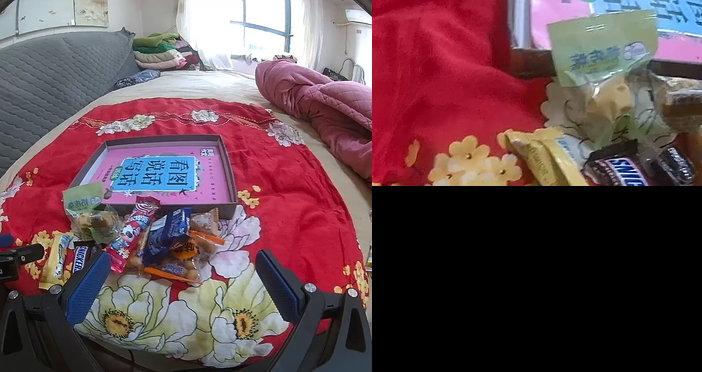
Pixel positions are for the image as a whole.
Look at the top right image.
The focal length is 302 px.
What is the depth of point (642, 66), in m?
0.197
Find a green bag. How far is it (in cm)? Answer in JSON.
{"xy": [600, 53], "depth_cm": 18.9}
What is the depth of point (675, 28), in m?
0.266
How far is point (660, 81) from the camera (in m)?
0.181
